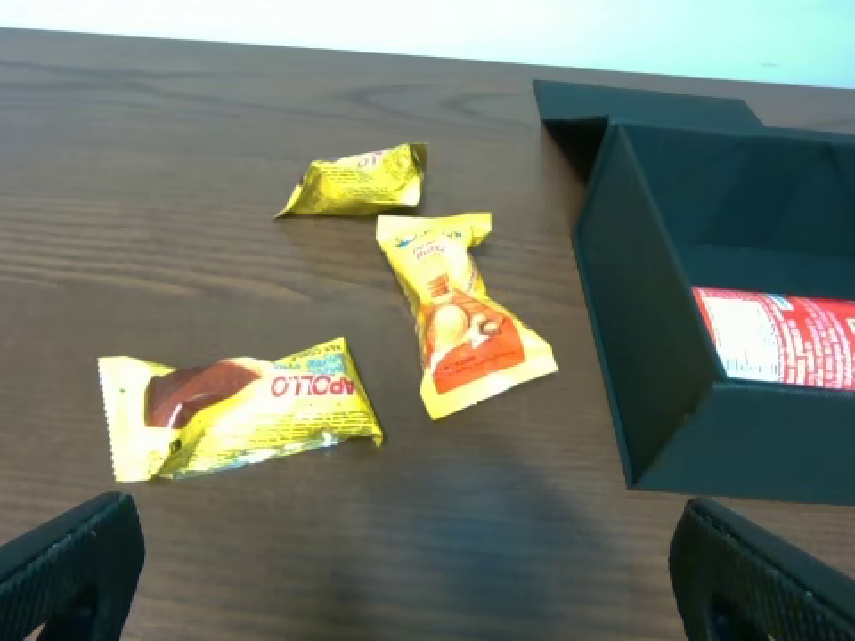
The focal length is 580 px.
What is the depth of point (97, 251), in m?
0.34
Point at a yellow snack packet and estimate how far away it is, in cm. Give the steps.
Location: (369, 184)
Opposite edges: (291, 197), (424, 172)
Span in pixels = √((424 − 291)² + (197 − 172)²) = 135 px
Actual span ≈ 8.6 cm
Distance = focal length × actual span / span in pixels = 580 × 8.6 / 135 = 36.9 cm
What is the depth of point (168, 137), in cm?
42.9
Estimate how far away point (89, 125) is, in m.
0.43
